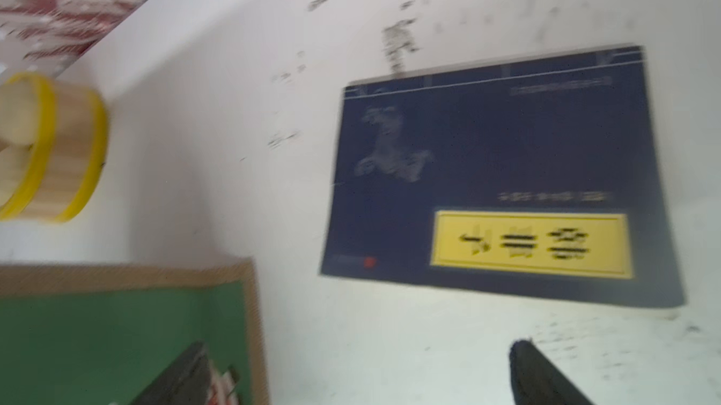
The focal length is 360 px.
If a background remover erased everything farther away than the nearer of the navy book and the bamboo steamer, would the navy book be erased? no
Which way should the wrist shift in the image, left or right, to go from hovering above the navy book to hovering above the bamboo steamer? left
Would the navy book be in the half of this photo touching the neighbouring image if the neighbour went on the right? yes
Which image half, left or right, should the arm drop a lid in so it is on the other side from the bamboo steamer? right
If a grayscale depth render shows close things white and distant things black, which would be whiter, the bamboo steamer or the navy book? the navy book
